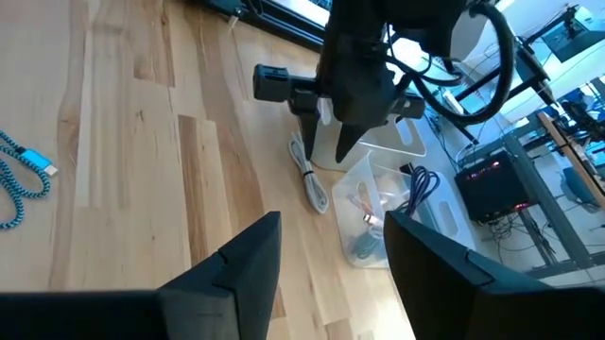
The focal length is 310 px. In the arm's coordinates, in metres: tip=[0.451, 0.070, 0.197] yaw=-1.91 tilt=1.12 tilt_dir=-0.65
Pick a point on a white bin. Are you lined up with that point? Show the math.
White bin: at (371, 192)
Going straight down, the gripper lands at: (183, 325)
Gap right in the image ≈ 0.168 m
Gap up in the image ≈ 0.156 m
Image right, in the arm's axes = (cos(yaw), sin(yaw)) = (cos(-1.91), sin(-1.91)) = (-0.333, -0.943)
Image up, in the arm's axes = (-sin(yaw), cos(yaw)) = (0.943, -0.333)
Move = gap right × image right + gap up × image up = 0.168 × (-0.333, -0.943) + 0.156 × (0.943, -0.333) = (0.091, -0.210) m
New position = tip + move = (0.451, 0.070) + (0.091, -0.210) = (0.542, -0.140) m
Distance to move = √(0.091² + (-0.210)²) = 0.229 m
Lined up (within 0.02 m)? 0.229 ≥ 0.02, so no
